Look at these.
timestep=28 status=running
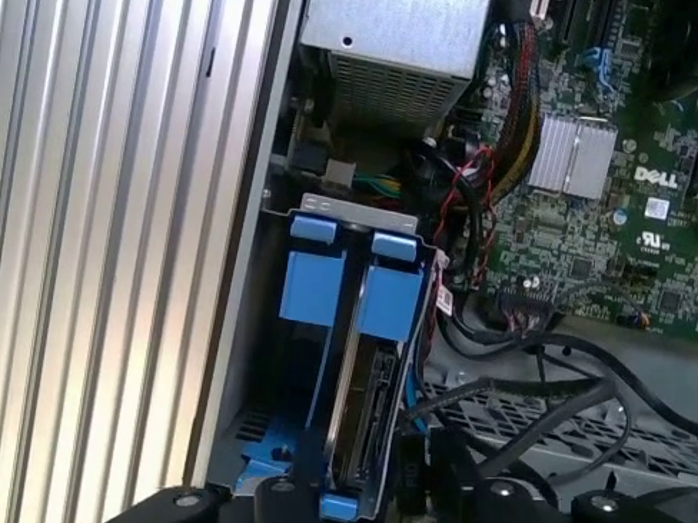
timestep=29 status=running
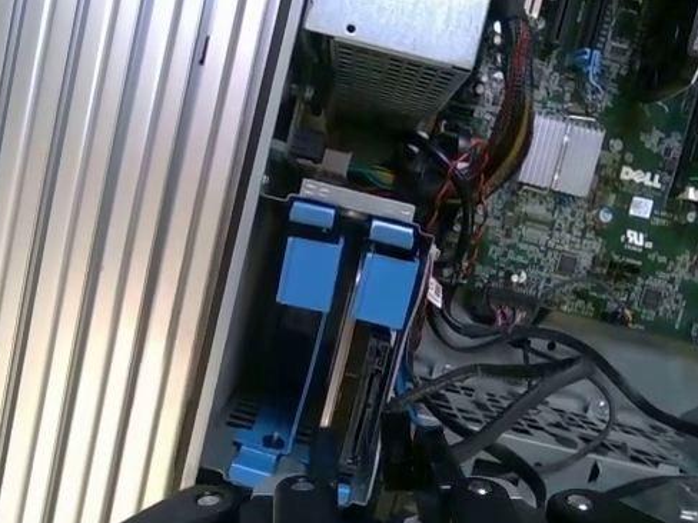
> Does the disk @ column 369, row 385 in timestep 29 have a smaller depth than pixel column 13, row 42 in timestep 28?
yep
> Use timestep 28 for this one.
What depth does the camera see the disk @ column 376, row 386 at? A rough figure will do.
221 millimetres
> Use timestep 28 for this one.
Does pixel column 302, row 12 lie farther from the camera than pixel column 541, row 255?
nope
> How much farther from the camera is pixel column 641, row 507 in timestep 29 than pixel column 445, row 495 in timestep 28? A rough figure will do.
132 millimetres
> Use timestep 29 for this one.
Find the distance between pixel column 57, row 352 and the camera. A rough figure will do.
364 millimetres
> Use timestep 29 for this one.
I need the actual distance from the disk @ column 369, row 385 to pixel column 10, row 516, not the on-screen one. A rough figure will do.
300 millimetres
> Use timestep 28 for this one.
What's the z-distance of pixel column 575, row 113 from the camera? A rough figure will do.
342 millimetres
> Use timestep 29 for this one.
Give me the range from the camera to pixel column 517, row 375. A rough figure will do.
353 millimetres
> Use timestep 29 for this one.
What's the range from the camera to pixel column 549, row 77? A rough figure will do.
347 millimetres
